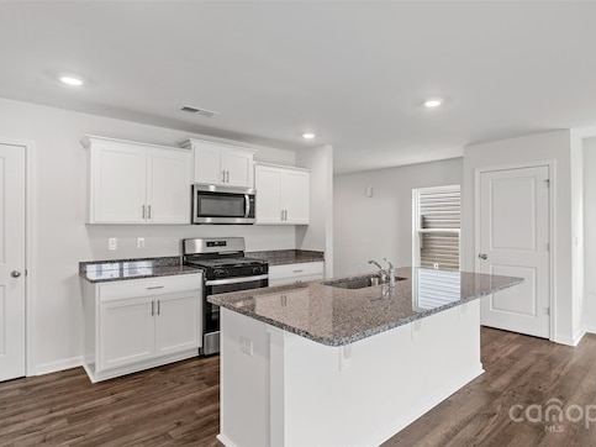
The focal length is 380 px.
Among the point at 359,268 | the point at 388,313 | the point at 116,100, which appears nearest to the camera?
the point at 388,313

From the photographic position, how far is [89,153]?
347cm

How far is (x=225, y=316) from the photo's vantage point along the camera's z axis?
7.41ft

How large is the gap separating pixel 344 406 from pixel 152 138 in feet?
10.6

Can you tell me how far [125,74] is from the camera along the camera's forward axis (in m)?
2.70

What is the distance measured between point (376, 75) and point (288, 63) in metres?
0.62

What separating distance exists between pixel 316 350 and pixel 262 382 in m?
0.33

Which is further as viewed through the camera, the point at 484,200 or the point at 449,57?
the point at 484,200

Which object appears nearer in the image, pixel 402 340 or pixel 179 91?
pixel 402 340

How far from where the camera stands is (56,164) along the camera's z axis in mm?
3538

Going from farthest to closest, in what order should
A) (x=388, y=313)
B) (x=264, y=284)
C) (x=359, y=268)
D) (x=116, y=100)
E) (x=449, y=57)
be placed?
(x=359, y=268) → (x=264, y=284) → (x=116, y=100) → (x=449, y=57) → (x=388, y=313)

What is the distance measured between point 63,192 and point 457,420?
3703 millimetres

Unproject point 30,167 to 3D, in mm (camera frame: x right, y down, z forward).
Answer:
(-2262, -477, 3424)

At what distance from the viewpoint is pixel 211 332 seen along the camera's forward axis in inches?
149

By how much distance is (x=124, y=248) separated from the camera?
3.83 meters

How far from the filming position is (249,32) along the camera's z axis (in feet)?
6.75

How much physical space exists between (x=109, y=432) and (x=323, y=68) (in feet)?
8.81

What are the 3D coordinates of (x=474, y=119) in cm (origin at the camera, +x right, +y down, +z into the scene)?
(171, -101, 349)

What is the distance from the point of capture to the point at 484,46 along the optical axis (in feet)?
6.83

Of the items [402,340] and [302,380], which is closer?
[302,380]

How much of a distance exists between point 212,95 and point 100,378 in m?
2.49

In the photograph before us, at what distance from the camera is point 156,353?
3460 mm

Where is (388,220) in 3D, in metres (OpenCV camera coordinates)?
(1.61, -0.05, 6.56)
